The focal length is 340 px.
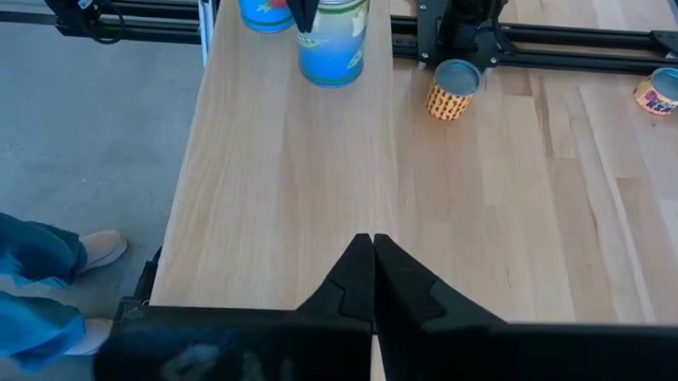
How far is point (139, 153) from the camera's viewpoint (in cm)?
137.0

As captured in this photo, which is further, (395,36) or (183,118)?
(183,118)

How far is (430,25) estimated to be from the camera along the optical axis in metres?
0.560

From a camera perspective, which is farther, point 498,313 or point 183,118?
point 183,118

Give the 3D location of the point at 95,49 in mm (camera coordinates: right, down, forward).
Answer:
(-1147, -645, 1595)

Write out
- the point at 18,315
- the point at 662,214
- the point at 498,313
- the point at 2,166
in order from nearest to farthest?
the point at 498,313 < the point at 662,214 < the point at 18,315 < the point at 2,166

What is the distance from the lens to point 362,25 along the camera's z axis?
0.298 meters

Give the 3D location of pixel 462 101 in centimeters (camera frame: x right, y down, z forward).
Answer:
(16.8, -11.8, 47.2)

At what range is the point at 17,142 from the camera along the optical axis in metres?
1.381

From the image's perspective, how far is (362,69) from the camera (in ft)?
1.175

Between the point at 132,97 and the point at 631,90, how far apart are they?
1677 mm

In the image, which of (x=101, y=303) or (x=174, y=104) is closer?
(x=101, y=303)

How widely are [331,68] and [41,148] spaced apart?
159.1 centimetres

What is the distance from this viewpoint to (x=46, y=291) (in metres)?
1.137

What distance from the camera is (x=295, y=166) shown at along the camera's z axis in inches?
12.33

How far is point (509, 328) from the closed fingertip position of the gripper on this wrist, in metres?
0.073

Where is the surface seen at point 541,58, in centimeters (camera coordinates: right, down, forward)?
(32.5, -20.6, 54.8)

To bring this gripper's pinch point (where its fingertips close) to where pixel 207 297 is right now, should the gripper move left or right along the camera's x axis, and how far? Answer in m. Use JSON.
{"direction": "left", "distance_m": 0.114}

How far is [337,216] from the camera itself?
0.965ft

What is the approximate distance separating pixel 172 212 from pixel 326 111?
168mm

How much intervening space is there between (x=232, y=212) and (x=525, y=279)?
35.7 cm

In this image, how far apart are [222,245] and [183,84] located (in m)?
1.458

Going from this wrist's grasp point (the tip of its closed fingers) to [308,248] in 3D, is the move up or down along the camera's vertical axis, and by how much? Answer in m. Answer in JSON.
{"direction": "down", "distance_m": 0.032}

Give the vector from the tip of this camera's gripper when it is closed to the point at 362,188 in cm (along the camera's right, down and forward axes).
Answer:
(0.9, -1.6, 19.6)

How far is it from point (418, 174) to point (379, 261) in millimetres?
408

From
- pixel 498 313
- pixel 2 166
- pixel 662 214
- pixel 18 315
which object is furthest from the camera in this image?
pixel 2 166

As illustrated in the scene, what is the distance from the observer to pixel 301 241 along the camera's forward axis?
11.20 inches
